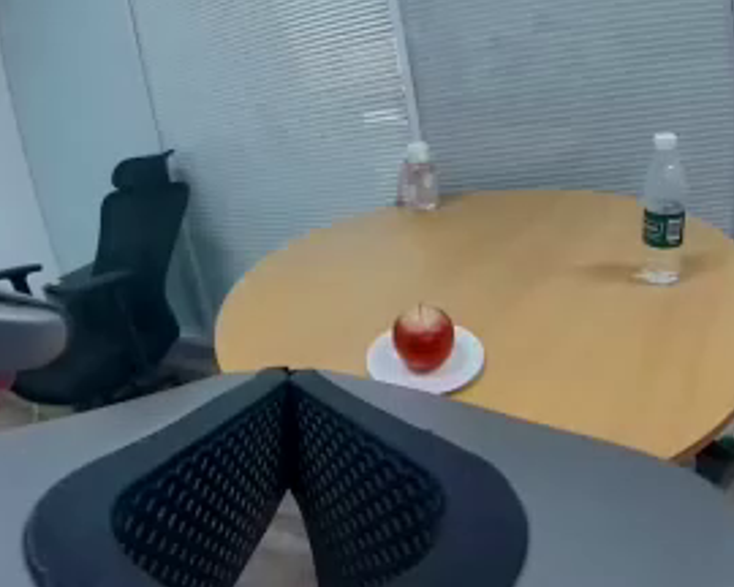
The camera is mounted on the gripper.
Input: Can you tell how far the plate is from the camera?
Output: about 0.55 m
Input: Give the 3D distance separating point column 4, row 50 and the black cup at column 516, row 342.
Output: This photo doesn't show any black cup.
